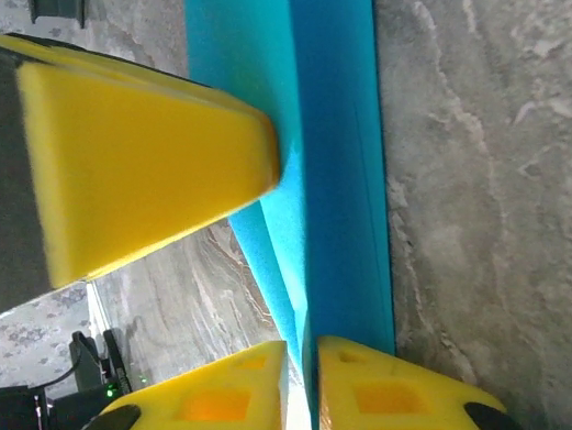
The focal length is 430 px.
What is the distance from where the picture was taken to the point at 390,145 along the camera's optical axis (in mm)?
81

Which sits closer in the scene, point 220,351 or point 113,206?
point 113,206

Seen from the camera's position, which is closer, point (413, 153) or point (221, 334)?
point (413, 153)

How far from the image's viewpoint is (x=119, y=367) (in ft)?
1.537

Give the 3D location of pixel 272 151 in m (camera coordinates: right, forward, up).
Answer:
(-0.003, 0.083, 0.012)

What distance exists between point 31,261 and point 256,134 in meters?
0.043

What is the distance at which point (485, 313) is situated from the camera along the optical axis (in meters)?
0.068

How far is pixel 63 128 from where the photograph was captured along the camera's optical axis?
0.215 ft

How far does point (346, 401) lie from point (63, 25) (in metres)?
0.637

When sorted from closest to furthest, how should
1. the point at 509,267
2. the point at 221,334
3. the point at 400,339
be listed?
the point at 509,267, the point at 400,339, the point at 221,334

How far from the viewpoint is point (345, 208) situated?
0.085m

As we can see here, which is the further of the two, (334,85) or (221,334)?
(221,334)

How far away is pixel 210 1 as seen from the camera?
12.8 cm

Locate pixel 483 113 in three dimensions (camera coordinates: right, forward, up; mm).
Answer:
(30, 63, 15)

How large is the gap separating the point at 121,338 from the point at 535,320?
461 millimetres

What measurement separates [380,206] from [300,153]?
19 millimetres

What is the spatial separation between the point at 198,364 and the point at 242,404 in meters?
0.157

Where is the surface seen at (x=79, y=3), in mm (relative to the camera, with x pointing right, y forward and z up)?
(-190, 390, 195)

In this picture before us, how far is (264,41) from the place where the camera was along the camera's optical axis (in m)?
0.096

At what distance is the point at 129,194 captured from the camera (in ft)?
0.232

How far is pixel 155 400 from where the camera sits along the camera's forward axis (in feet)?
0.222

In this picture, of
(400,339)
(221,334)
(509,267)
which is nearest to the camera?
(509,267)
